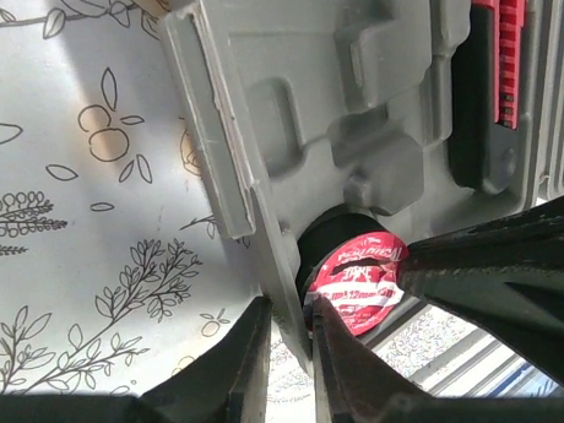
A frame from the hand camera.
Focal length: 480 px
For pixel (406, 314) and pixel (342, 6), how much farther from the camera is the first? Tell me briefly. Answer: That's about 5.1 centimetres.
Calculate the distance from pixel (76, 209) to pixel (482, 107). Tell me briefly. Answer: Somewhere around 12.8 centimetres.
which one is more distant pixel (299, 226) or pixel (239, 83)
Tell me briefly. Answer: Pixel (299, 226) lies farther out.
